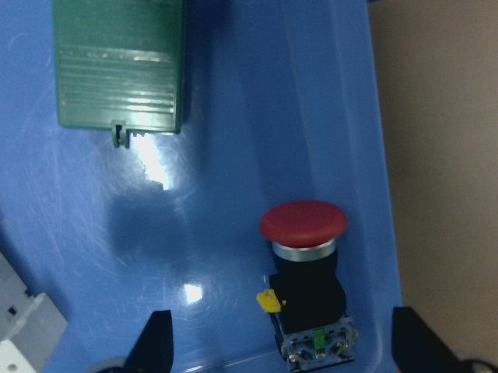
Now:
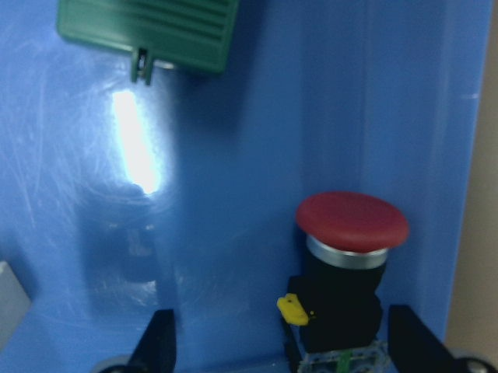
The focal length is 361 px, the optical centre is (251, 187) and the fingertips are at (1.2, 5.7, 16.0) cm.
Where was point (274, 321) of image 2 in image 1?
[264, 316]
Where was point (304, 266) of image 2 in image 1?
[279, 266]
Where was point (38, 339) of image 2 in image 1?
[76, 351]
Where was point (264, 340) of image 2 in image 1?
[259, 333]
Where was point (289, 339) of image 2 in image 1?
[276, 328]
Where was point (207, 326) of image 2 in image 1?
[211, 327]
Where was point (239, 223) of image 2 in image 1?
[220, 239]
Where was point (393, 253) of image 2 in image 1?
[340, 242]
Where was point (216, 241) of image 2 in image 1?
[205, 255]
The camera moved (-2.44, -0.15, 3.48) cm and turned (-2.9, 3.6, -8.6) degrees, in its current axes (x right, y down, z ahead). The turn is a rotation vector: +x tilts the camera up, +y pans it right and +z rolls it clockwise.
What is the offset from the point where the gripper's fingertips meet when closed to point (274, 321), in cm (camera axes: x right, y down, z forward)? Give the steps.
Same point in image 1: (264, 316)
Lens distortion: small
With the camera's turn undone = (264, 316) rotated by (2.9, -3.6, 8.6) degrees = (224, 295)
Shift in x = 224 - 274 = -50 px
Pixels from centre = 224 - 251 = -27 px
Depth = (focal length * move right - pixels from centre * move ahead) / shift = (361 * (-2.44) - (-27) * 3.48) / (-50) = (-880.84 - (-93.96)) / (-50) = -786.88 / (-50) = 15.7 cm
Right of the camera = (x - centre x) * depth / focal length = (274 - 251) * 15.7 / 361 = 1.0 cm
Down from the camera = (y - centre y) * depth / focal length = (321 - 187) * 15.7 / 361 = 5.8 cm
Offset = (right, down, depth) - fingertips = (1.0, 5.8, 15.7) - (1.2, 5.7, 16.0) = (-0.2, 0.1, -0.3) cm
Would closing now pinch that exact spot? yes
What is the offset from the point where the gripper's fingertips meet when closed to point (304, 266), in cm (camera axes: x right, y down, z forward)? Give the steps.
Same point in image 1: (279, 266)
Lens distortion: small
With the camera's turn undone = (279, 266) rotated by (2.9, -3.6, 8.6) degrees = (246, 249)
Shift in x = 246 - 304 = -58 px
Pixels from centre = 246 - 251 = -5 px
Depth = (focal length * move right - pixels from centre * move ahead) / shift = (361 * (-2.44) - (-5) * 3.48) / (-58) = (-880.84 - (-17.4)) / (-58) = -863.44 / (-58) = 14.9 cm
Right of the camera = (x - centre x) * depth / focal length = (304 - 251) * 14.9 / 361 = 2.2 cm
Down from the camera = (y - centre y) * depth / focal length = (266 - 187) * 14.9 / 361 = 3.3 cm
Offset = (right, down, depth) - fingertips = (2.2, 3.3, 14.9) - (1.2, 5.7, 16.0) = (1.0, -2.4, -1.1) cm
Would closing now pinch that exact spot? no
